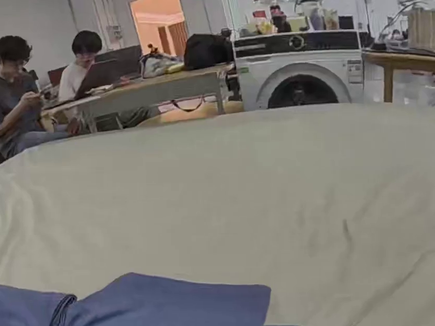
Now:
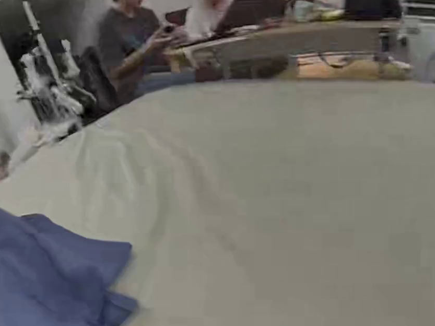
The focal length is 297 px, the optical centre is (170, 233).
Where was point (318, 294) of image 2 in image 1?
[89, 251]
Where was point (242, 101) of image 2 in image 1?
[88, 151]
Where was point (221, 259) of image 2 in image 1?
[42, 247]
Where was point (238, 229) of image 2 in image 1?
[55, 230]
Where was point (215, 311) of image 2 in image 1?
[34, 271]
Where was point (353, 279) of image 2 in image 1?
[112, 240]
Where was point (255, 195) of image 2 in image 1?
[71, 210]
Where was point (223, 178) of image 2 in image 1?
[56, 204]
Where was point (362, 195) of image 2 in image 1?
[137, 197]
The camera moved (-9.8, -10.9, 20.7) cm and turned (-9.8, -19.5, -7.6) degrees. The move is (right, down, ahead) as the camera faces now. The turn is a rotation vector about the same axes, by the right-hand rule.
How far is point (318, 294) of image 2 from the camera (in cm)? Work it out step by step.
In image 1: (89, 251)
Lens distortion: too large to triangulate
Depth by eye ≈ 23.8 cm
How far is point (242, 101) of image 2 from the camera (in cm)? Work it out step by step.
In image 1: (88, 151)
Lens distortion: too large to triangulate
Depth by eye ≈ 76.3 cm
